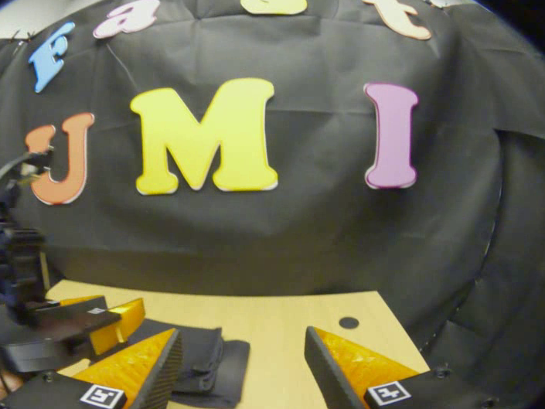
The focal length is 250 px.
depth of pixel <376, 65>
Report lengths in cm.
About 48.0 cm

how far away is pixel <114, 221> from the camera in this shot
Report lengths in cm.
About 53.0 cm

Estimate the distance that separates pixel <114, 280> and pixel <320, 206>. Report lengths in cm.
About 61.3 cm

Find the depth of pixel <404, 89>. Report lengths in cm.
About 49.6 cm

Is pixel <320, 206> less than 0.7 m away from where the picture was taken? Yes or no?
Yes

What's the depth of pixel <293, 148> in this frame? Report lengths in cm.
About 53.0 cm

